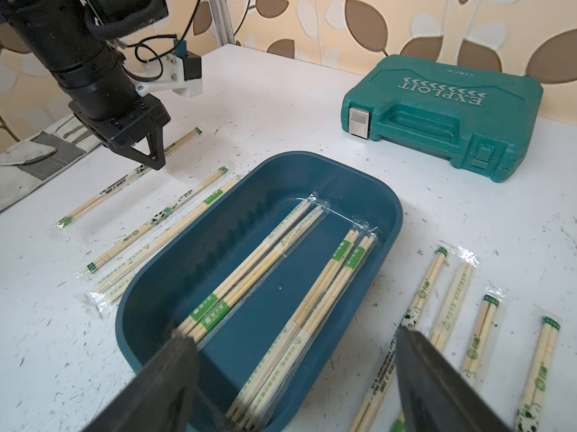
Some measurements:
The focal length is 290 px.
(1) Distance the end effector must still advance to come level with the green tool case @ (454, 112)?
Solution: About 333 millimeters.
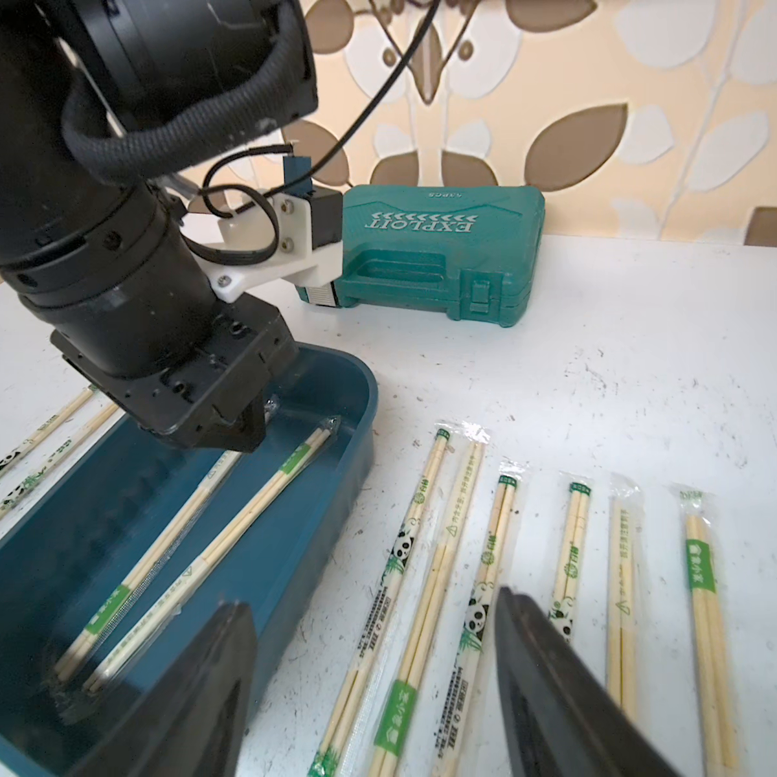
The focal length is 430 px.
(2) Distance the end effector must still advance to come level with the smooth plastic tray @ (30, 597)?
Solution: About 112 millimeters.
